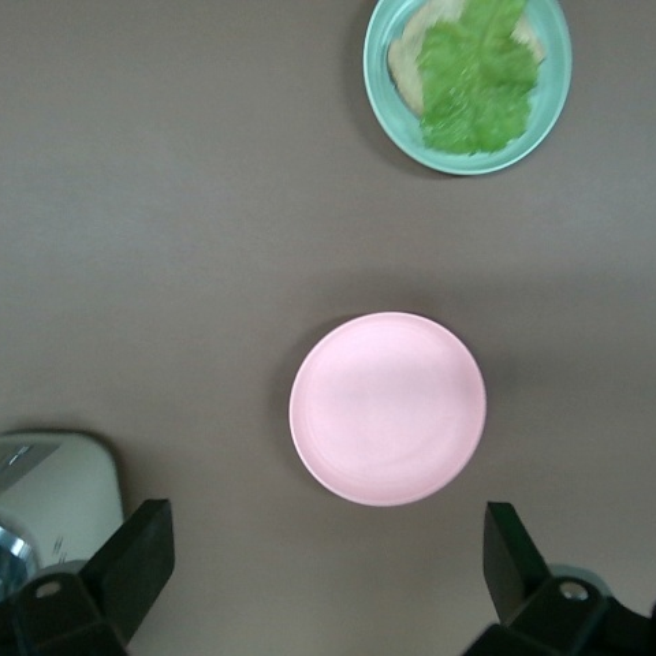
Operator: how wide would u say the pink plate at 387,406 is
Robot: 203 millimeters
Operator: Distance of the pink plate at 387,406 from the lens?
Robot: 555 millimeters
